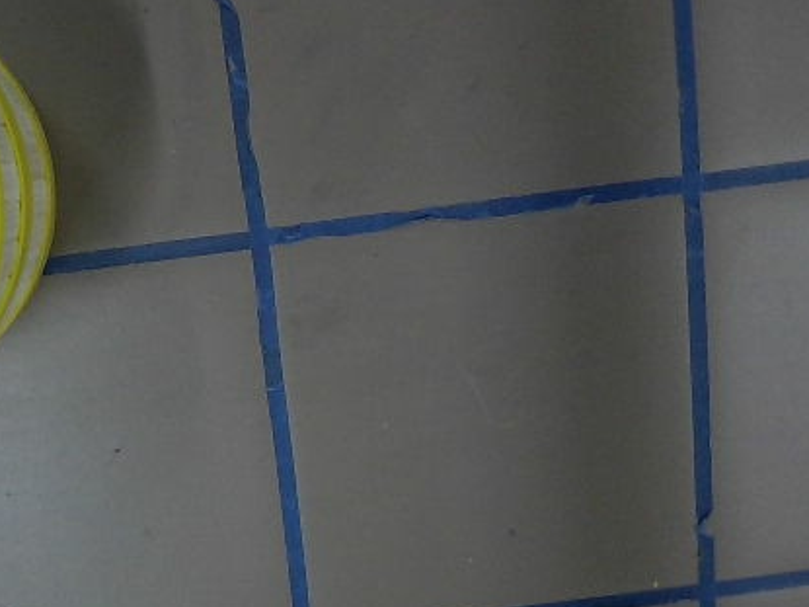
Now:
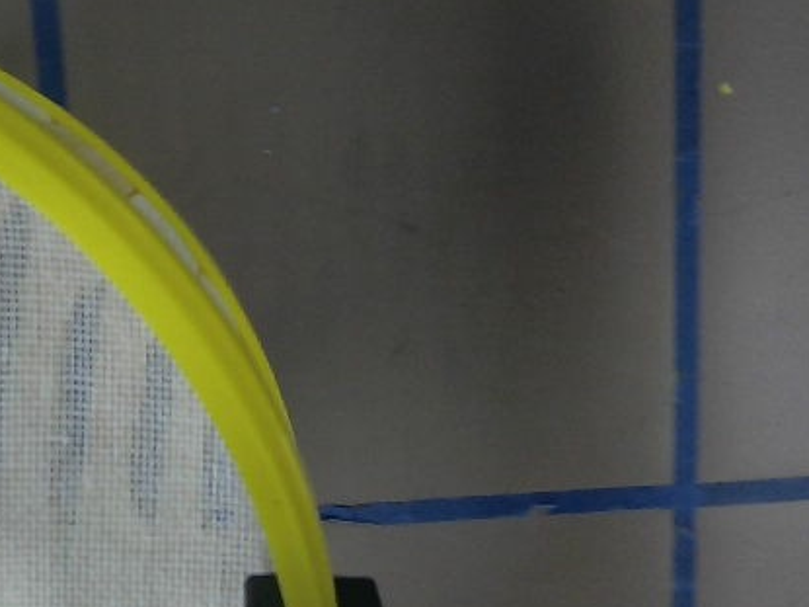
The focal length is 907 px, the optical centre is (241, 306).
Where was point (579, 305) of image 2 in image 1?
[605, 42]
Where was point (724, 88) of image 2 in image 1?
out of view
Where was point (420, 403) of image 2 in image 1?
[492, 124]
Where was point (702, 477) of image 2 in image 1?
[706, 168]
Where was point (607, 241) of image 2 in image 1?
out of view
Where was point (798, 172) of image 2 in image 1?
out of view
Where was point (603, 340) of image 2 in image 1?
[624, 67]
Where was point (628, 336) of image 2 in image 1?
[642, 63]
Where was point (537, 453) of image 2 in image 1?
[581, 158]
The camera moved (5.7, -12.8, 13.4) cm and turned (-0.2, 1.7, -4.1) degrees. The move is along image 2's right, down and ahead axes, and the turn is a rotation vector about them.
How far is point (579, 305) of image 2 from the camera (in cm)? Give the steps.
Match in image 1: (605, 42)
Lens distortion: small
Corrected for the turn = (605, 42) rotated by (0.2, -1.7, 4.1) degrees = (592, 67)
Disparity in y = 67 - 305 = -238 px
Pixels from centre = 67 - 306 = -239 px
Depth = (focal length * move down - pixels from centre * move ahead) / disparity = (907 * (-12.8) - (-239) * 13.4) / (-238) = (-11609.6 - (-3202.6)) / (-238) = -8407 / (-238) = 35.3 cm
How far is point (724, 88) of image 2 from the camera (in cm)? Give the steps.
Match in image 1: out of view, so can't triangulate
Depth by eye ~ 33.9 cm
